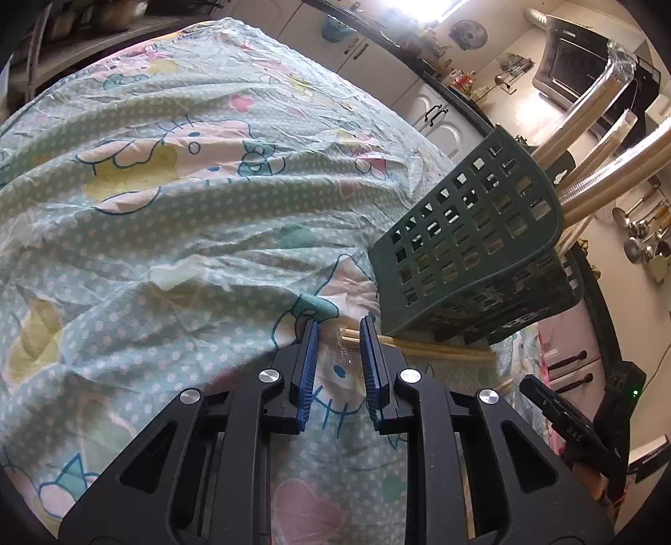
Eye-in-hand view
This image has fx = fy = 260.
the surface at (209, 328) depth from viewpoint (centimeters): 9.0
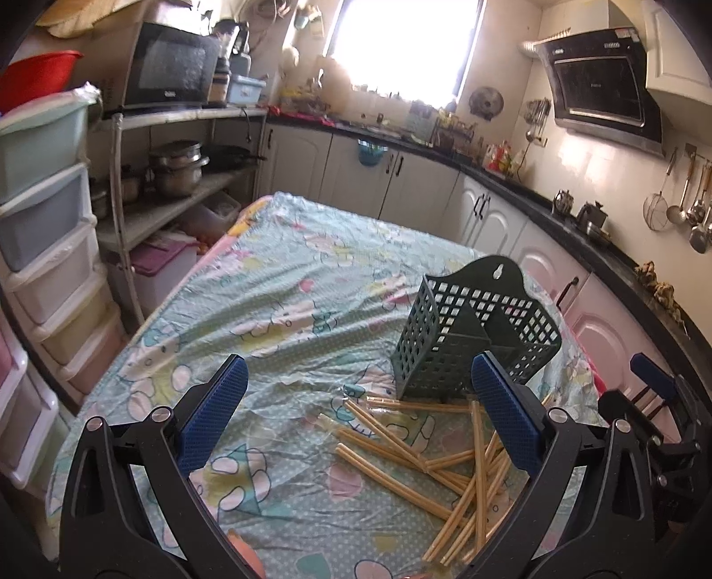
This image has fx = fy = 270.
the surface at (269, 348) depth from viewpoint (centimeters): 28.8
